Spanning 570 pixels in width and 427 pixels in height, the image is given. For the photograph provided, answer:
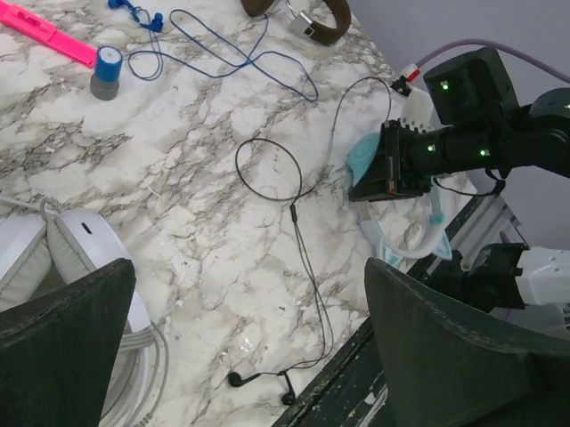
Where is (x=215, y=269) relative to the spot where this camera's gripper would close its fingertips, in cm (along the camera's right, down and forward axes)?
(-7.1, 4.8, 31.6)

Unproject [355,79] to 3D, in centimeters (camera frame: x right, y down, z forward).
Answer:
(13.0, -24.9, 72.4)

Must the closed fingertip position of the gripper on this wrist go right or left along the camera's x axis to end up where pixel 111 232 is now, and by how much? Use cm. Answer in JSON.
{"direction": "left", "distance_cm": 13.8}

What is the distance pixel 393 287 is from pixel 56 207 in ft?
1.296

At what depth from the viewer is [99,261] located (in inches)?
12.23

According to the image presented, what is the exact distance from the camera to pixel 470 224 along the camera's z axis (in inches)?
29.52

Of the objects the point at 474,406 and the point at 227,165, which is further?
the point at 227,165

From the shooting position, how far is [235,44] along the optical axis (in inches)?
23.74

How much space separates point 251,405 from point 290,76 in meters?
0.492

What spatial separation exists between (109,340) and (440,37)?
31.75 inches

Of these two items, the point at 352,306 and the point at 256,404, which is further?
the point at 352,306

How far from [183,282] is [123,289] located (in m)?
0.317

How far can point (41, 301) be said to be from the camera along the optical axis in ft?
0.312

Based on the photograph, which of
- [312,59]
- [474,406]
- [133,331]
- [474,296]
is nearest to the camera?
[474,406]

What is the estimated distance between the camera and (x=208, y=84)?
0.551 metres

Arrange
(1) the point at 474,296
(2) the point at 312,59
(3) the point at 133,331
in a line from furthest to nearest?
(2) the point at 312,59 → (1) the point at 474,296 → (3) the point at 133,331

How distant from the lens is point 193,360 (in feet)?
1.367

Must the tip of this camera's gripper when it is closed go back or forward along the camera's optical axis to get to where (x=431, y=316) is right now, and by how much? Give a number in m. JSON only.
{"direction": "back", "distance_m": 0.057}

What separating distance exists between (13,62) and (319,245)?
440 millimetres

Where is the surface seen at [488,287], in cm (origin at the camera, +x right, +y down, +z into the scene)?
(27.2, 10.0, 52.4)

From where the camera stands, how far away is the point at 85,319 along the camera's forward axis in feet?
0.341

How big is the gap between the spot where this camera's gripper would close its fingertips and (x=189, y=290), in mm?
315

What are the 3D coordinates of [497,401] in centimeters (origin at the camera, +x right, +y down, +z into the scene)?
(3.6, 3.2, 6.6)

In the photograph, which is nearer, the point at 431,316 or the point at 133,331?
the point at 431,316

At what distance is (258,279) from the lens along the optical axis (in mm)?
489

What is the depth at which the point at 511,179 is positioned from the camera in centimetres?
78.5

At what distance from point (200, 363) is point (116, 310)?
1.065 feet
